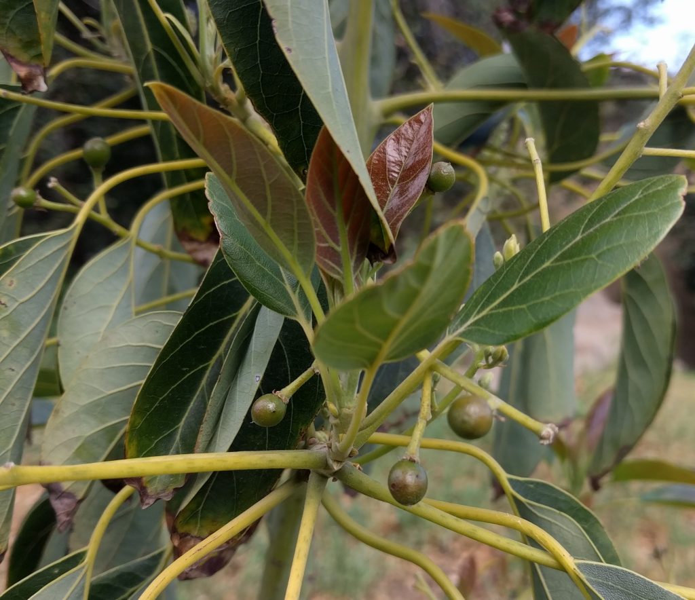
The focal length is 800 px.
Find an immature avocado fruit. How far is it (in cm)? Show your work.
Location: (470, 417)
Edge pixels: (449, 408), (491, 425)
Span in pixels = √((491 - 449)² + (425 - 408)²) = 45 px
Real span ≈ 1.4 cm
Depth = focal length × real span / span in pixels = 800 × 1.4 / 45 = 24.9 cm
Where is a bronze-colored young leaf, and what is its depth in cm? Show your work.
Location: (246, 178)
Edge pixels: (163, 84), (313, 265)
Span in pixels = √((313 - 163)² + (265 - 84)²) = 235 px
Real span ≈ 6.1 cm
Depth = focal length × real span / span in pixels = 800 × 6.1 / 235 = 20.8 cm
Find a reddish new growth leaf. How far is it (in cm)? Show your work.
Location: (336, 208)
Edge pixels: (324, 127), (342, 280)
Span in pixels = √((342 - 324)² + (280 - 127)²) = 154 px
Real span ≈ 4.3 cm
Depth = focal length × real span / span in pixels = 800 × 4.3 / 154 = 22.3 cm
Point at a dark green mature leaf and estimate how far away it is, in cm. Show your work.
Location: (252, 438)
Edge pixels: (184, 575), (310, 348)
Span in pixels = √((310 - 184)² + (575 - 348)²) = 260 px
Real span ≈ 8.8 cm
Depth = focal length × real span / span in pixels = 800 × 8.8 / 260 = 27.1 cm
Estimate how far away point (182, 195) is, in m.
0.353
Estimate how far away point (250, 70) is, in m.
0.257
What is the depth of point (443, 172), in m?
0.245
